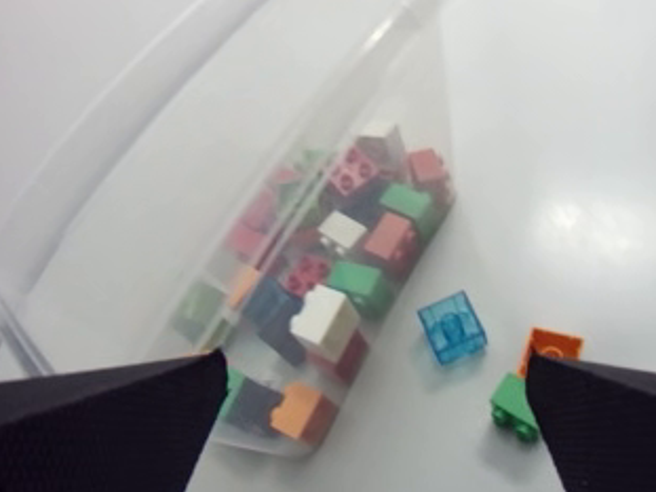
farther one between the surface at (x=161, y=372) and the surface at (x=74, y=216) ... the surface at (x=74, y=216)
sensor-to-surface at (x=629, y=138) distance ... 32 centimeters
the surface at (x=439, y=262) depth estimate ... 32 centimeters
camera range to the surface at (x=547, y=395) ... 9 centimeters
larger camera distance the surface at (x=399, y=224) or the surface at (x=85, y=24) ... the surface at (x=85, y=24)
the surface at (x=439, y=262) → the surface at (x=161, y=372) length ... 26 centimeters
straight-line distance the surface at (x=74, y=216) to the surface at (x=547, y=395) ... 28 centimeters
